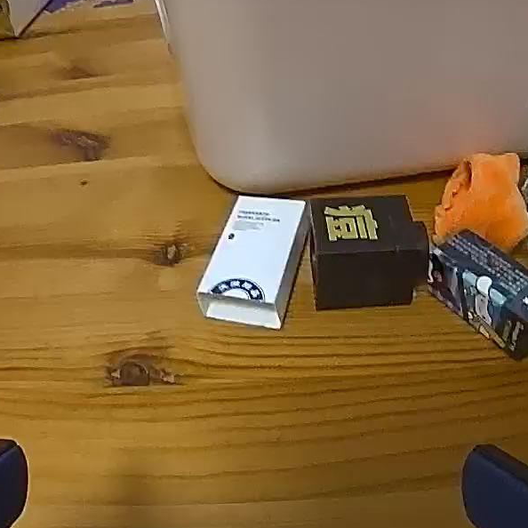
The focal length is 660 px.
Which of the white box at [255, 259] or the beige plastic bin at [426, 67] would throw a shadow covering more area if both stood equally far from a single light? the beige plastic bin
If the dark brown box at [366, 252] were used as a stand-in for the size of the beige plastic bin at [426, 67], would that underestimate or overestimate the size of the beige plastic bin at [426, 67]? underestimate
